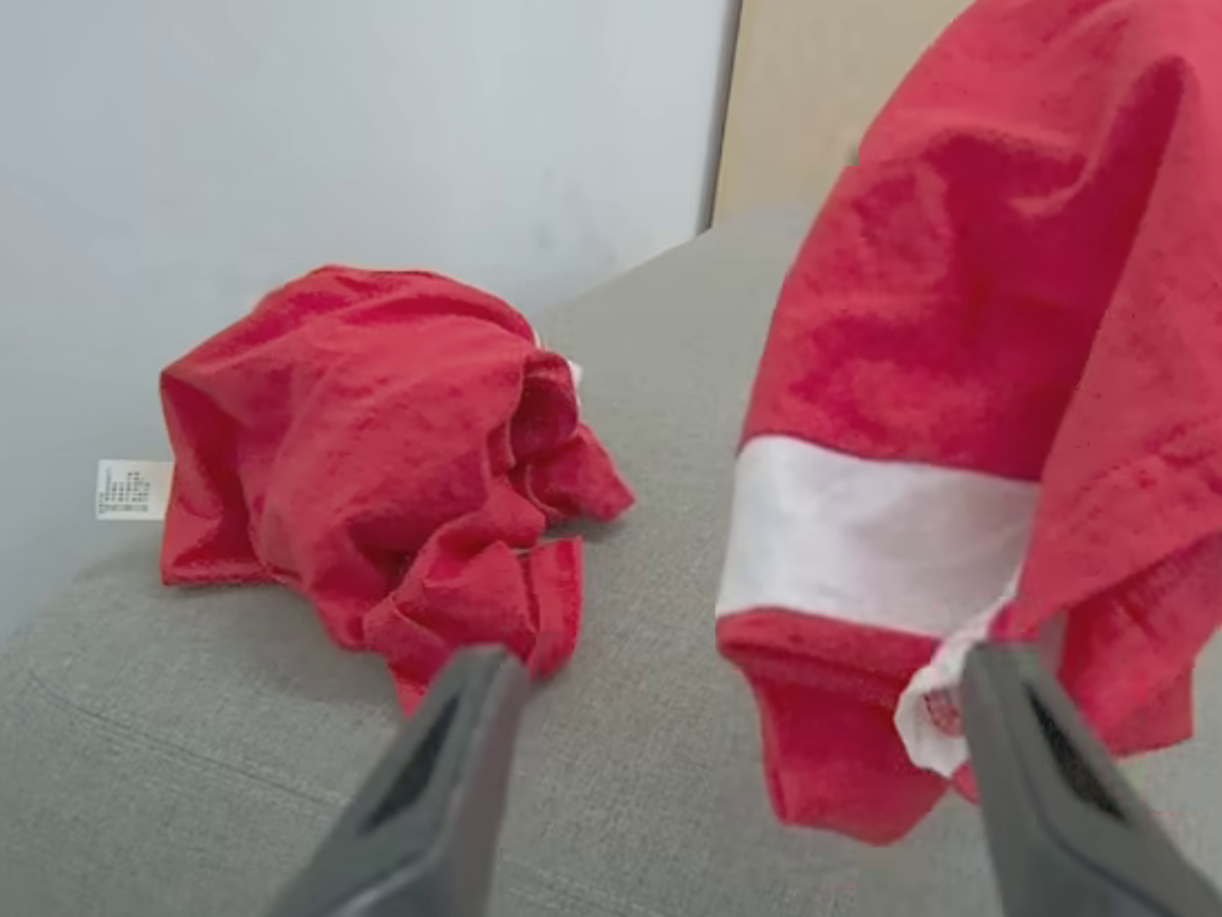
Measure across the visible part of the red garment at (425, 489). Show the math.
Physical size ≈ 17.6 cm
Opposite edges: (179, 360), (582, 572)
Size in pixels = √((582 − 179)² + (572 − 360)²) = 455 px
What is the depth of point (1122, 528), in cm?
19.4
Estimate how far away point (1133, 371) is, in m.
0.20
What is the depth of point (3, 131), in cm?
58.7
